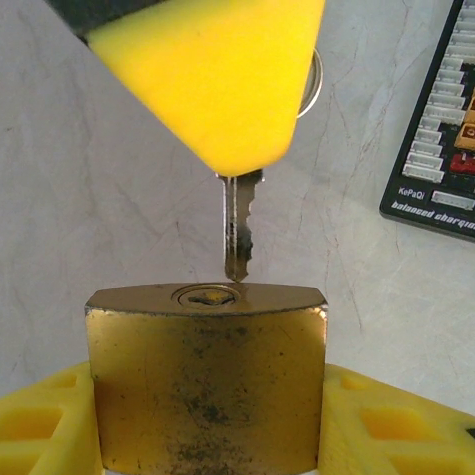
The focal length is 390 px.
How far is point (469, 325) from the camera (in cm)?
21.3
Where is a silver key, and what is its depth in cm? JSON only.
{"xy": [238, 187], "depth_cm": 8.9}
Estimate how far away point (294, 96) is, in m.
0.065
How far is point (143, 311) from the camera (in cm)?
7.3
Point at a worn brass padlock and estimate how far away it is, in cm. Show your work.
Position in the image: (207, 372)
Edge pixels: (94, 383), (322, 380)
Size in the image = √((322 − 94)² + (383 − 380)²) = 228 px
Actual size ≈ 4.5 cm
Depth = focal length × actual size / size in the image = 390 × 4.5 / 228 = 7.7 cm
